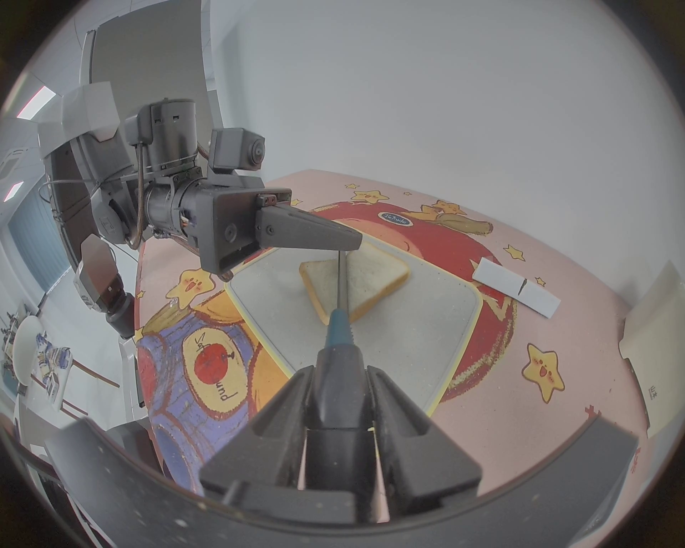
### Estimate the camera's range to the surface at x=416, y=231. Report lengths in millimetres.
Approx. 279 mm

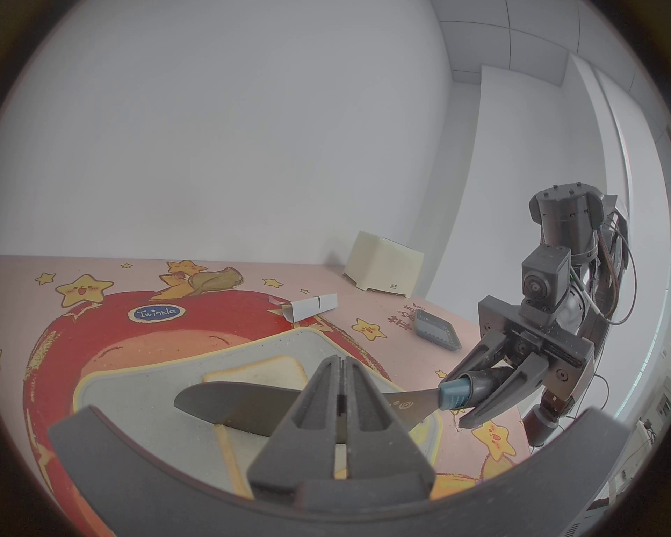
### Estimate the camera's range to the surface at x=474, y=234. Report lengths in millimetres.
Approx. 1054 mm

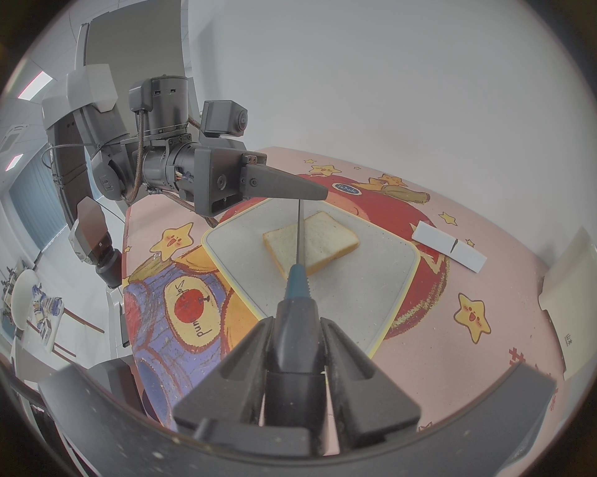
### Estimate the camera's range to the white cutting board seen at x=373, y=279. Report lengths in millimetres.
Approx. 162 mm

